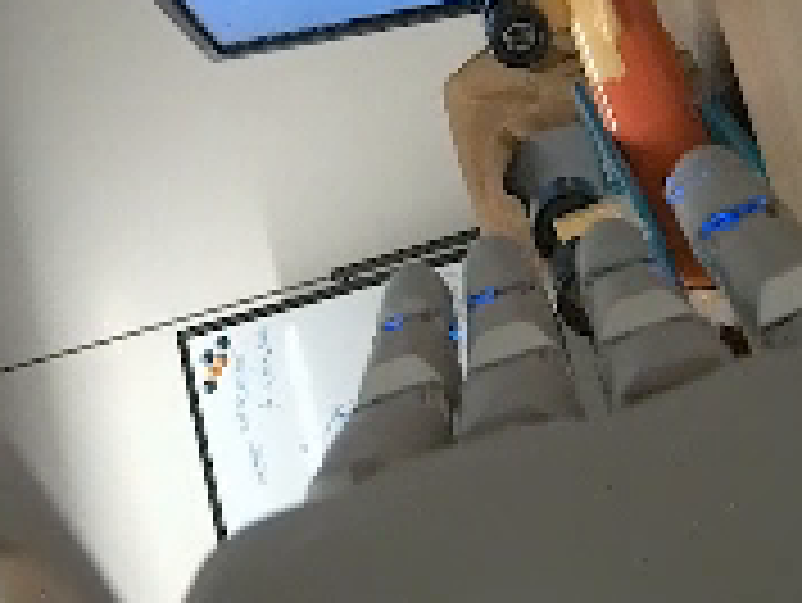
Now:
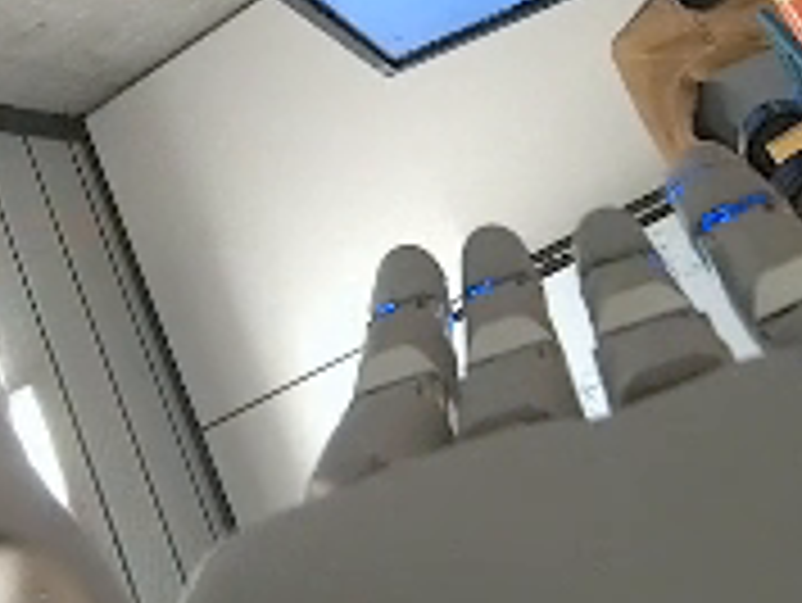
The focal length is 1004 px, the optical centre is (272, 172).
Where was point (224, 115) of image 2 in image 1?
[51, 63]
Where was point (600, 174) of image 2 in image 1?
[406, 210]
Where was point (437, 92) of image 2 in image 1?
[260, 91]
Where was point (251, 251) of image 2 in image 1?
[55, 207]
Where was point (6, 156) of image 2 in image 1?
out of view
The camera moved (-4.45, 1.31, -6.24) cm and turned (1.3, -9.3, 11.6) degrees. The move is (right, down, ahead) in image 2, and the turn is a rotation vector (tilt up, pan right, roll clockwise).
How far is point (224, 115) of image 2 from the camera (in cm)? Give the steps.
In image 1: (51, 63)
Lens distortion: small, but non-square pixels can throw off triangulation
Depth by eye: about 264.4 cm
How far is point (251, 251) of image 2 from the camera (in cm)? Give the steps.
In image 1: (55, 207)
Lens distortion: small
With the camera's turn undone = (55, 207) rotated by (-1.3, 9.3, -11.6) degrees = (233, 255)
Disparity in x = 233 - 251 = -18 px
Pixels from centre = 233 - 272 = -39 px
Depth = (focal length * move right - pixels from centre * move ahead) / disparity = (1004 * (-4.45) - (-39) * (-6.24)) / (-18) = (-4467.8 - 243.36) / (-18) = -4711.16 / (-18) = 261.7 cm
